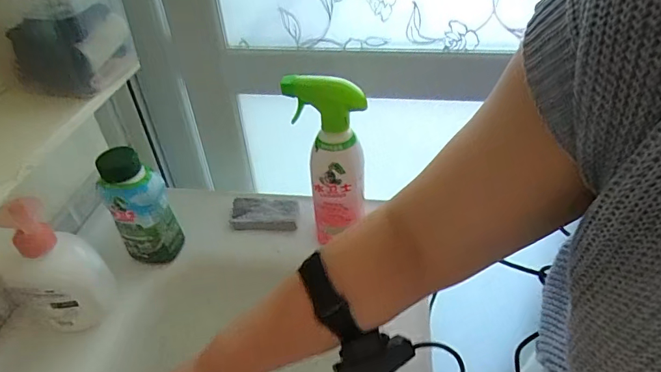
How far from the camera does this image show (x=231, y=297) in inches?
22.27

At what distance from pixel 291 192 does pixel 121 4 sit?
0.328m

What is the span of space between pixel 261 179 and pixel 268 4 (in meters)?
0.244

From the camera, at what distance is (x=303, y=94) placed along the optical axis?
473 mm

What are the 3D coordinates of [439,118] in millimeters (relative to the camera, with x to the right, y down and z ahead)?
(154, -95, 620)

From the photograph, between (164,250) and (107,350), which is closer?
(107,350)

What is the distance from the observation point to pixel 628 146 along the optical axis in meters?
0.202

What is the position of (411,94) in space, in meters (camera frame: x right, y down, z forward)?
(0.112, -0.127, 0.610)

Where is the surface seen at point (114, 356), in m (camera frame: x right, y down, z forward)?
(-0.248, 0.196, 0.506)

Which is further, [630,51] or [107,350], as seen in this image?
[107,350]

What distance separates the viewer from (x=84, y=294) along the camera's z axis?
47.1 cm

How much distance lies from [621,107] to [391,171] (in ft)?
1.505

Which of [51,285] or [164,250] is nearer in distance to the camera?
[51,285]

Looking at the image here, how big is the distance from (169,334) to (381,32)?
0.464 meters

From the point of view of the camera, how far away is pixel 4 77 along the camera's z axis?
448 mm

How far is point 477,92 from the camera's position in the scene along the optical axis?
0.588 metres

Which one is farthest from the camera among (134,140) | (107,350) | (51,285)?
(134,140)

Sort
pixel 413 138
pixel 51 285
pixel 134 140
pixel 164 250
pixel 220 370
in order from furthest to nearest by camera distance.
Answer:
pixel 134 140, pixel 413 138, pixel 164 250, pixel 51 285, pixel 220 370

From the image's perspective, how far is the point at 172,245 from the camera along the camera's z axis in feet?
1.872

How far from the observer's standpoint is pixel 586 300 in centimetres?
24.7

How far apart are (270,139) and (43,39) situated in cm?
28.2

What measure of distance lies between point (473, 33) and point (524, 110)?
313 millimetres

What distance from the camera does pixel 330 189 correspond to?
52.2cm
